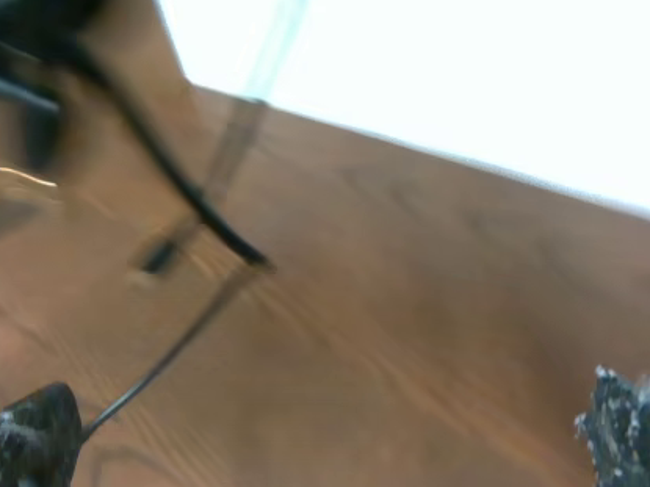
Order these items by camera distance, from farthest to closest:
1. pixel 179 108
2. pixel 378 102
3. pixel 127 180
pixel 179 108 → pixel 127 180 → pixel 378 102

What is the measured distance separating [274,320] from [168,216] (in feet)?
0.884

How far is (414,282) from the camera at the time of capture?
569 mm

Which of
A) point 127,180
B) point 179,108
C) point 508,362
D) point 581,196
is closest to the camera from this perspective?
point 508,362

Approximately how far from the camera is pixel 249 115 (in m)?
0.906

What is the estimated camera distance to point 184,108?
96.9 cm

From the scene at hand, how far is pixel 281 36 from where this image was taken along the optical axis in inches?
31.57

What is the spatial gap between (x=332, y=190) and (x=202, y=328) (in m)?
0.267

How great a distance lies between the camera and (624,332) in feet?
1.577

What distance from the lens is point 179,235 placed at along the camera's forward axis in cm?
69.7

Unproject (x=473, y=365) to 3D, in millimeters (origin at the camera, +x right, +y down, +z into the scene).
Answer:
(142, 116, 482)

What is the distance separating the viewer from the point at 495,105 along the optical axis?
2.090ft

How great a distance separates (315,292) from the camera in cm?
58.3

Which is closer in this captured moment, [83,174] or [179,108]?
[83,174]

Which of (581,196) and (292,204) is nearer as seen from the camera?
(581,196)

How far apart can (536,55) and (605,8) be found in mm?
82

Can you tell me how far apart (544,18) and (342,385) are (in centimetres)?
43.6

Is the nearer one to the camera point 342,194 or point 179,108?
point 342,194

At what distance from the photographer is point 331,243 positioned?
637mm

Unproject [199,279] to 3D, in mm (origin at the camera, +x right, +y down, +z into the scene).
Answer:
(-155, 45, 629)

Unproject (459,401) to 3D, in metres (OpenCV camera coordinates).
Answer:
(0.122, 0.144, 0.458)

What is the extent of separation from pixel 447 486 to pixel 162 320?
35.8 centimetres

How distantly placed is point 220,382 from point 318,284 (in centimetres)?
15.7
